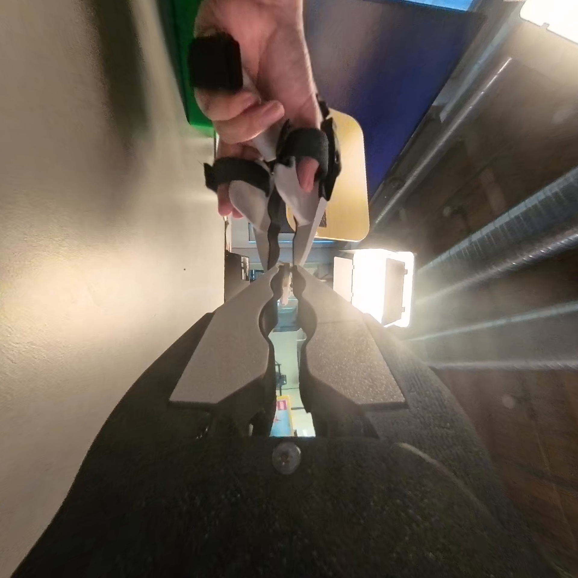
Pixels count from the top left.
what is distance between pixel 545,120 and pixel 341,364
[A] 145.7 centimetres
[B] 307.2 centimetres
[C] 647.6 centimetres
[B] 307.2 centimetres
Pixel 470,62 further away than pixel 224,3?
[A] Yes
[B] No
[A] Yes
What's the camera depth reading for pixel 545,120?
[A] 600.6 centimetres
[B] 340.9 centimetres
[C] 193.5 centimetres
[D] 1058.1 centimetres
[C] 193.5 centimetres
For this photo, is pixel 251,94 or pixel 341,364 closer to the camera?
[A] pixel 341,364
[B] pixel 251,94
[A] pixel 341,364
